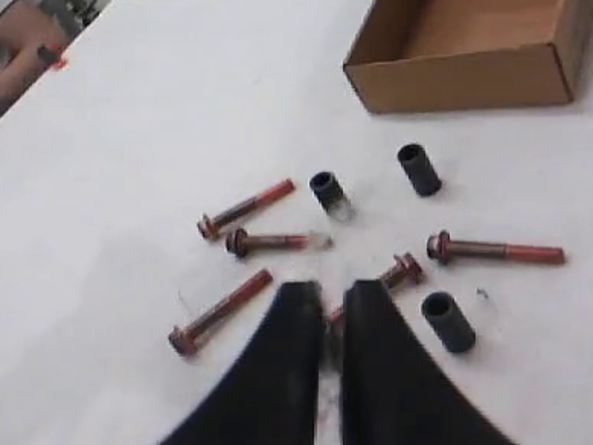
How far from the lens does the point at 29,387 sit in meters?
0.505

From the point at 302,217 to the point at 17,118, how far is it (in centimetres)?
41.0

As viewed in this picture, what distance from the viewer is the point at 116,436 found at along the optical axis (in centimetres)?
44.7

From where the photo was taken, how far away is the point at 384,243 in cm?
44.5

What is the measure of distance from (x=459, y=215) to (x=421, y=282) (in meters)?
0.048

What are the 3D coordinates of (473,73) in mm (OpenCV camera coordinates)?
(113, -94, 461)

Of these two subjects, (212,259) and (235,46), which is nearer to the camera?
(212,259)

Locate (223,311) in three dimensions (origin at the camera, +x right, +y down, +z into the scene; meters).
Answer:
(-0.045, 0.054, 0.466)

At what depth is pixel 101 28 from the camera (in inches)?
32.38

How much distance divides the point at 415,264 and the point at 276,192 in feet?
0.422

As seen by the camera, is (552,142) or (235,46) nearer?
(552,142)

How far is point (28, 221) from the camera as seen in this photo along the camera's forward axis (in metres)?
0.633

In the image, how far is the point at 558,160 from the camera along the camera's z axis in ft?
1.395

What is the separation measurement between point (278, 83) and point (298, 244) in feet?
0.604

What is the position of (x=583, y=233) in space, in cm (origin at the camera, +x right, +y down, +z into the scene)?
(15.1, 0.6, 38.8)

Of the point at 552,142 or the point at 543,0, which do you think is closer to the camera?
the point at 552,142

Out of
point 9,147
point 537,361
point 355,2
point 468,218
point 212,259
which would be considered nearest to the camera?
point 537,361

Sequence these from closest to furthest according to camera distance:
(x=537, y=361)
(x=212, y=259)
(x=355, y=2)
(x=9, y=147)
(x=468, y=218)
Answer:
1. (x=537, y=361)
2. (x=468, y=218)
3. (x=212, y=259)
4. (x=355, y=2)
5. (x=9, y=147)

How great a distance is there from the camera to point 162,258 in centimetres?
52.7

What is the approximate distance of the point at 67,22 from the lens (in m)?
1.284

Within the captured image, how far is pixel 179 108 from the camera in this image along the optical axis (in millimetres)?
643

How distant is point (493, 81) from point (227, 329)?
8.90 inches

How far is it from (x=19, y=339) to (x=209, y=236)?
152mm
